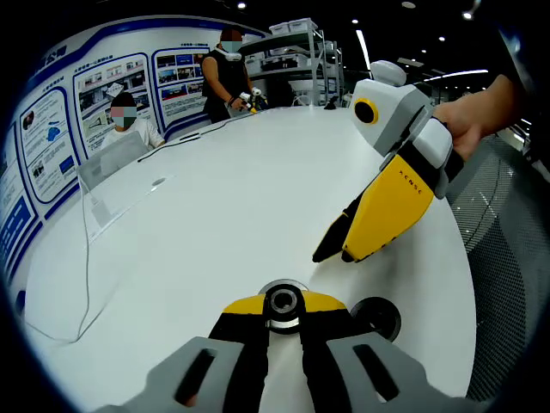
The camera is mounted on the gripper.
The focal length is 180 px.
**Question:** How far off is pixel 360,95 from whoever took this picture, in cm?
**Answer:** 13.3 cm

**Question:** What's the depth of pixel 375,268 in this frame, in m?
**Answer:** 0.151 m

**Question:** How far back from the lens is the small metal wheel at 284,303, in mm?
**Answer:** 130 mm

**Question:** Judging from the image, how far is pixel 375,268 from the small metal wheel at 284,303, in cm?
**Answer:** 9.2 cm

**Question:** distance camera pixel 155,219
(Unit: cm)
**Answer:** 25.1 cm

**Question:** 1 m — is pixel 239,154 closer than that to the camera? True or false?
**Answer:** True

